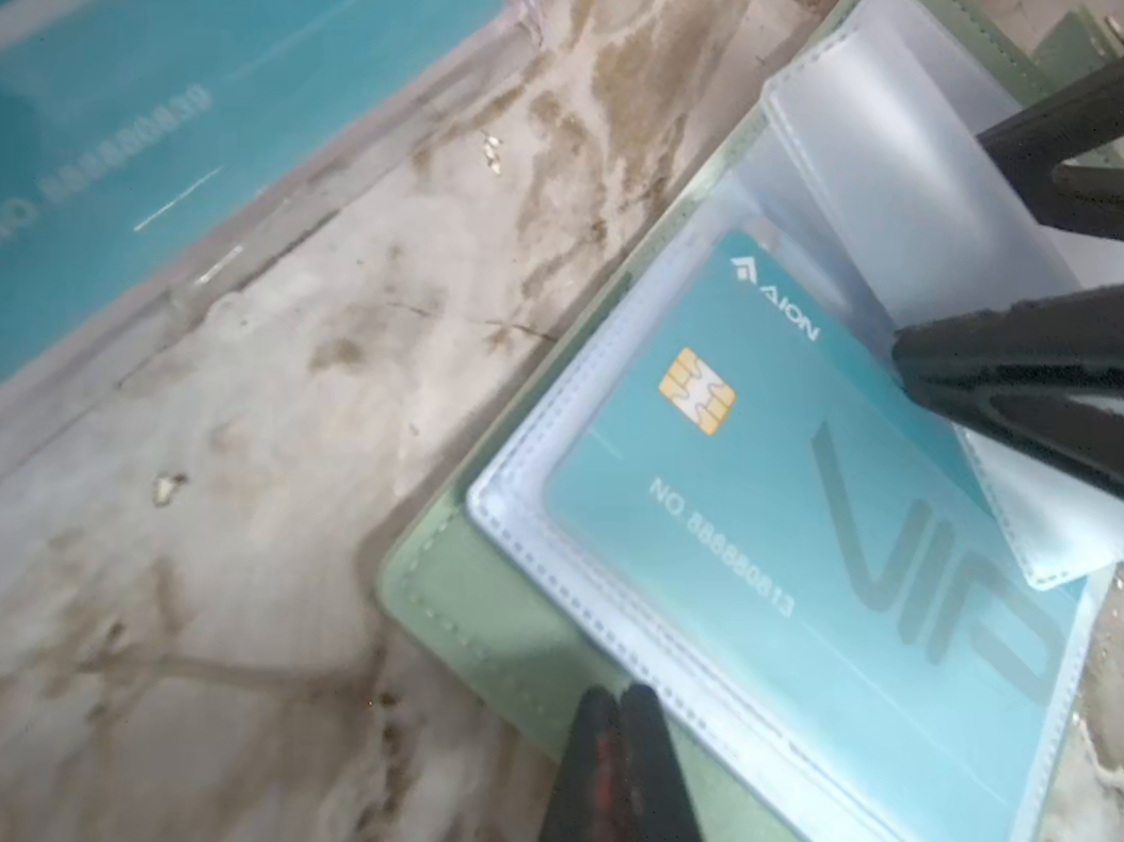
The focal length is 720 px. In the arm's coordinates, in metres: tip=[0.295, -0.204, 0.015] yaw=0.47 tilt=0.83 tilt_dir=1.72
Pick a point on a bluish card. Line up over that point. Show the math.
Bluish card: pixel (774, 495)
Spot straight below the gripper: (591, 734)
Error right in the image ≈ 0.026 m
Error up in the image ≈ 0.031 m
Image right, in the arm's axes = (cos(yaw), sin(yaw)) = (cos(0.47), sin(0.47)) = (0.892, 0.453)
Image up, in the arm's axes = (-sin(yaw), cos(yaw)) = (-0.453, 0.892)
Move = error right · image right + error up · image up = 0.026 · (0.892, 0.453) + 0.031 · (-0.453, 0.892) = (0.009, 0.039) m
Target = tip + move = (0.295, -0.204) + (0.009, 0.039) = (0.304, -0.165) m
Length of the move = √(0.009² + 0.039²) = 0.040 m
Lined up to begin with (within 0.02 m)? 0.040 ≥ 0.02, so no
